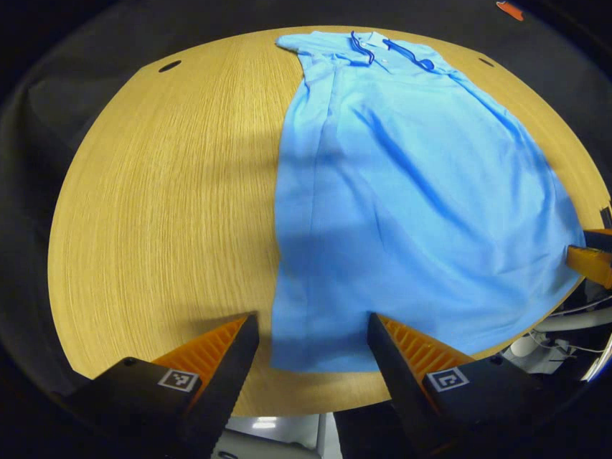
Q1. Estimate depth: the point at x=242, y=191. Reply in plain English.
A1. The point at x=242, y=191 sits 17.4 cm from the camera.

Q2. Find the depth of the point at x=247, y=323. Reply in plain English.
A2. The distance from the camera to the point at x=247, y=323 comes out to 13.4 cm.

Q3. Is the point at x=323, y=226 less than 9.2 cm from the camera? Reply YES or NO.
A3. NO

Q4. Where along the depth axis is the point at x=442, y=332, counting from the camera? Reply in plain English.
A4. The picture puts the point at x=442, y=332 at a depth of 12.8 cm.

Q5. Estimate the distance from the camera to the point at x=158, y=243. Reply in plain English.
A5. The point at x=158, y=243 lies at roughly 16.2 cm from the camera.

